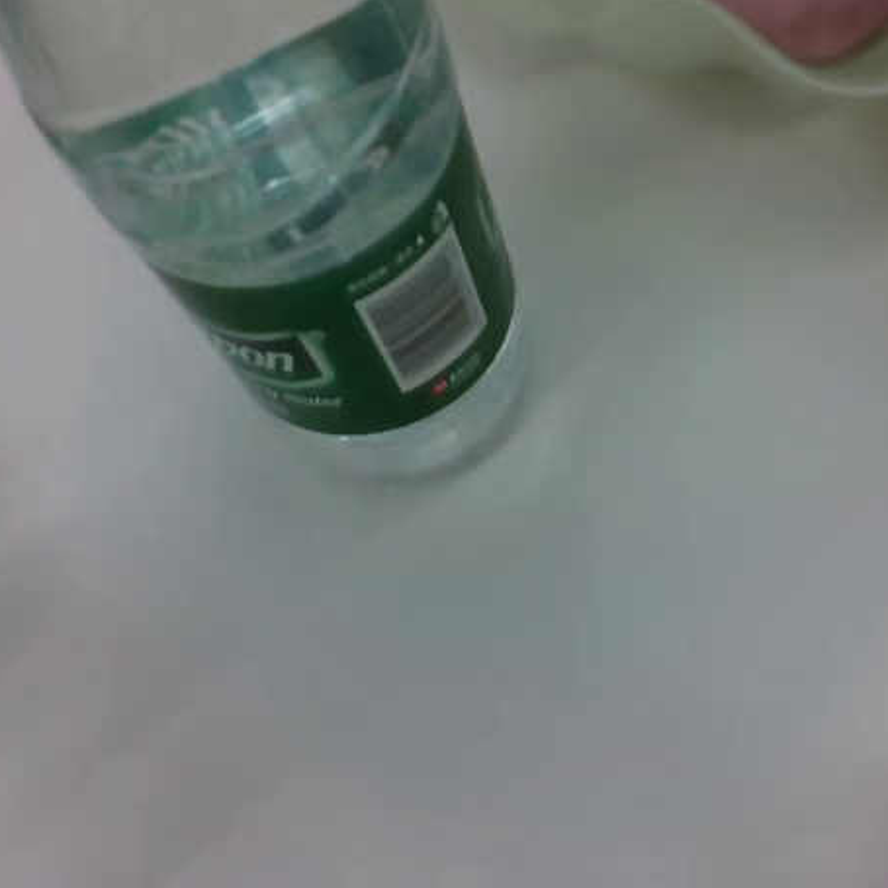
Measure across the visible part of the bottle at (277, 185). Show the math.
True size ≈ 5.6 cm
Edges: (120, 232), (467, 130)
Size in pixels = sqrt((467 - 120)^2 + (232 - 130)^2) = 362 px
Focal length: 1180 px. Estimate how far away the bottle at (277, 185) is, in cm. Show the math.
Depth = focal length * true size / size in pixels = 1180 * 5.6 / 362 = 18.3 cm
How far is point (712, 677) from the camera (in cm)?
22.7
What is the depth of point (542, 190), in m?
0.286
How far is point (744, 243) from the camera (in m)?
0.270
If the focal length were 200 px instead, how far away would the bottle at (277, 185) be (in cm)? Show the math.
Depth = focal length * true size / size in pixels = 200 * 5.6 / 362 = 3.1 cm
